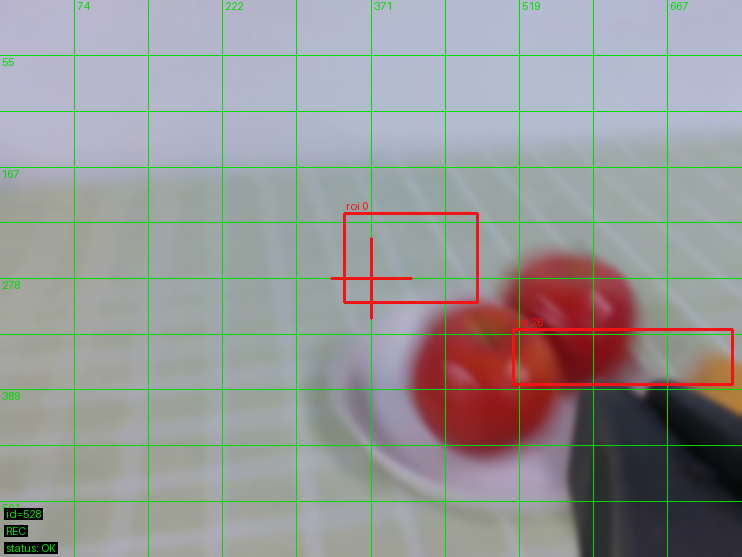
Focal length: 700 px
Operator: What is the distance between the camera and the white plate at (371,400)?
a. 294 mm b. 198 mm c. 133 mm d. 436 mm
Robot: d.
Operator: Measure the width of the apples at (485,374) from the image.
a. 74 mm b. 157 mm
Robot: a.
